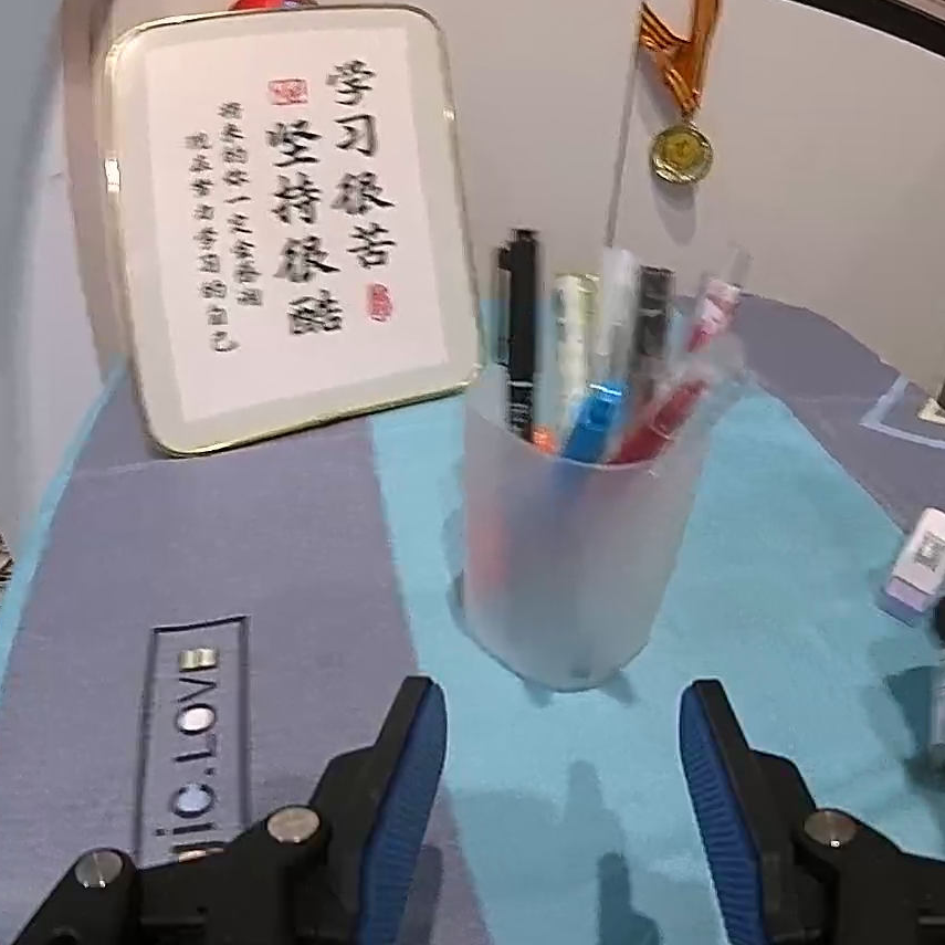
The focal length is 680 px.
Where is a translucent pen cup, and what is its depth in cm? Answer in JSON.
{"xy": [570, 549], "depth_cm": 18.9}
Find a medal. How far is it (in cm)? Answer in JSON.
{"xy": [681, 156], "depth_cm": 60.3}
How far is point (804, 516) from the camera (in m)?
0.326
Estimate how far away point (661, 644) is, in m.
0.251
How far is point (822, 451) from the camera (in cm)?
37.9
